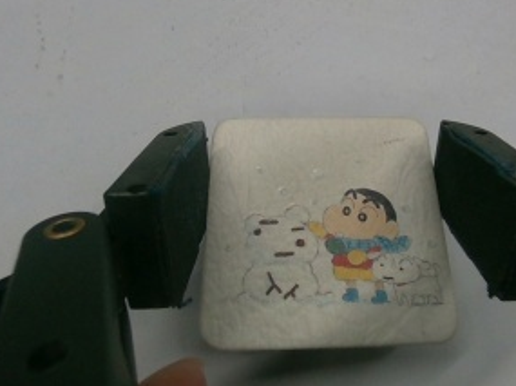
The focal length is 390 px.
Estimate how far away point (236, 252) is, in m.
0.086
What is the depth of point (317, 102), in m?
0.133
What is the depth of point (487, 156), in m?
0.078
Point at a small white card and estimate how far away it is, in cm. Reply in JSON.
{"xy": [326, 274], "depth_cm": 8.5}
